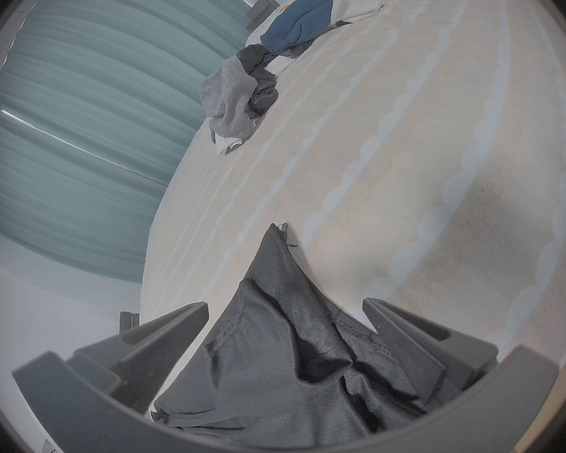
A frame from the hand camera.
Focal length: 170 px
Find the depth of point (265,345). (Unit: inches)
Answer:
5.2
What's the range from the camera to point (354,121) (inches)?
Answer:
5.7
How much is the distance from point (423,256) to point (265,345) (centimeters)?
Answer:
14.0
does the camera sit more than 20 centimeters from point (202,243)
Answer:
yes
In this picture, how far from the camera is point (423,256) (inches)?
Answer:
3.4
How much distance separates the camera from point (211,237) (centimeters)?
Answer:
28.4
